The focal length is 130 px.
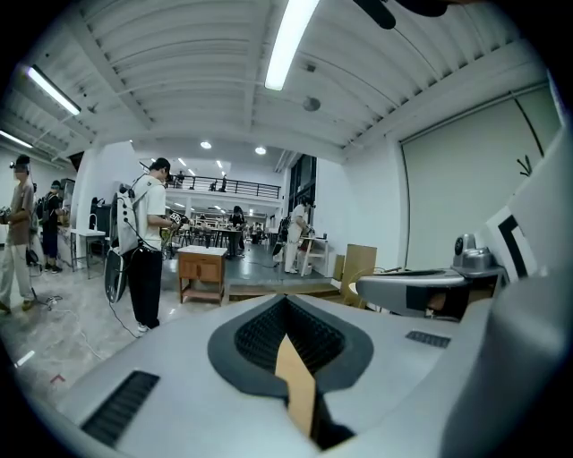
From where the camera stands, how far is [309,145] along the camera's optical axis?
2.250m

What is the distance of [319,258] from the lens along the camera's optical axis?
9.331 ft

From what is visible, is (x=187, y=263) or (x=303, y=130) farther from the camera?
(x=303, y=130)

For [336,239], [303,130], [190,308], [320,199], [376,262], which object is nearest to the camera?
[190,308]

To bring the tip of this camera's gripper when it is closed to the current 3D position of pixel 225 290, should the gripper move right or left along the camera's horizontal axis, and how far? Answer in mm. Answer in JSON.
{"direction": "left", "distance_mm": 924}

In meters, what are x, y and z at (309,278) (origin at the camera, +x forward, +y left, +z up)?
(2.391, -0.450, -0.916)

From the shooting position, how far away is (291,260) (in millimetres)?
2625

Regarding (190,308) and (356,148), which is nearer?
(190,308)

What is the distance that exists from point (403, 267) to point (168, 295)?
3.308 metres

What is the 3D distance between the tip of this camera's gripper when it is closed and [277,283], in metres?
2.238

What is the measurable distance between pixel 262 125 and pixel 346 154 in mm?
1663

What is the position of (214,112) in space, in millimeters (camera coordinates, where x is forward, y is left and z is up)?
(1596, 1107, 1842)

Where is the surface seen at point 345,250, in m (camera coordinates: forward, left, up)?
(2.387, -1.122, -0.410)

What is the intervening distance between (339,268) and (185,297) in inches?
102.98

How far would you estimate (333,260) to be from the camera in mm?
2551

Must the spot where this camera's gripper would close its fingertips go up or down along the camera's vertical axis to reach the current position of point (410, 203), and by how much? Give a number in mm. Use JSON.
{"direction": "up", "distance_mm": 396}

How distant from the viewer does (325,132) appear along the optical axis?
2051 mm

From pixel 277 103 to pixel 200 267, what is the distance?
2.462 meters

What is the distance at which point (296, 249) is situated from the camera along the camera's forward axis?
261.1 cm

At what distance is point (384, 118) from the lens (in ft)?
4.562

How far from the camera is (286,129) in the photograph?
6.776 ft

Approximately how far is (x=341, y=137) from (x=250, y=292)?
302.6cm

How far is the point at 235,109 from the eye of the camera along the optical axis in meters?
1.602

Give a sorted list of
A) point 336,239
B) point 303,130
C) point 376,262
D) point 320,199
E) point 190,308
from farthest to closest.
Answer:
1. point 320,199
2. point 336,239
3. point 303,130
4. point 376,262
5. point 190,308

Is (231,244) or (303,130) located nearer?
(303,130)

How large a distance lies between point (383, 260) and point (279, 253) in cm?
252.0

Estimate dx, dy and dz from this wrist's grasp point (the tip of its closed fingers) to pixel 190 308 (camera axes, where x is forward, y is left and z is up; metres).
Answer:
(1.292, 1.234, -0.977)
